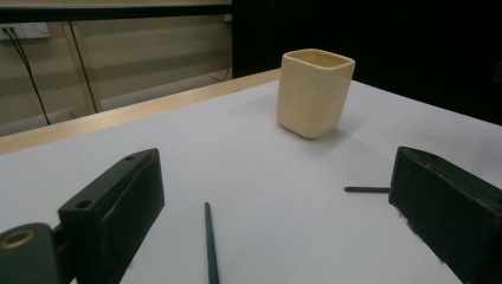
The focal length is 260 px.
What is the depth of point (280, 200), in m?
0.276
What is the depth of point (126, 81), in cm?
140.7
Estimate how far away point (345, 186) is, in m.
0.301
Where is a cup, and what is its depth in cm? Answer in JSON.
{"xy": [316, 70], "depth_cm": 32.3}
